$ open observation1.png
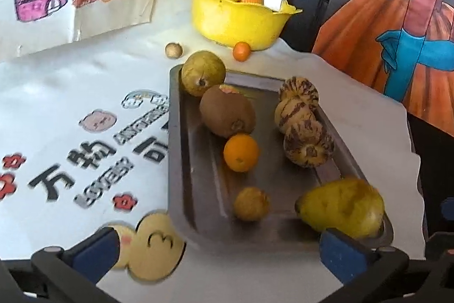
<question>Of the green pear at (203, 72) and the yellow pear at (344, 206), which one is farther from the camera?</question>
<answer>The green pear.</answer>
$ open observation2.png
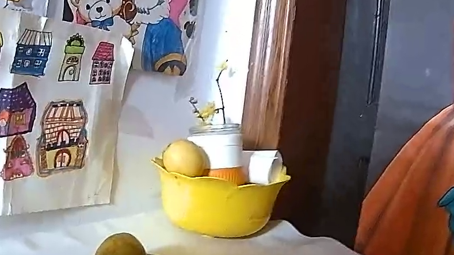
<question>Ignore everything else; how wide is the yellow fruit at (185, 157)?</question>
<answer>4.7 centimetres.</answer>
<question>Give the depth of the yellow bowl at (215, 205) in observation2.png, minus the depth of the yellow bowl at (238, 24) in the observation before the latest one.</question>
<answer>10.2 centimetres.</answer>
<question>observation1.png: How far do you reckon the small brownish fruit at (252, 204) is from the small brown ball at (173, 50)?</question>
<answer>30.8 centimetres.</answer>
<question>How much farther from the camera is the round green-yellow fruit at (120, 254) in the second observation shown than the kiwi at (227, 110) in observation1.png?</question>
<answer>13.8 centimetres.</answer>
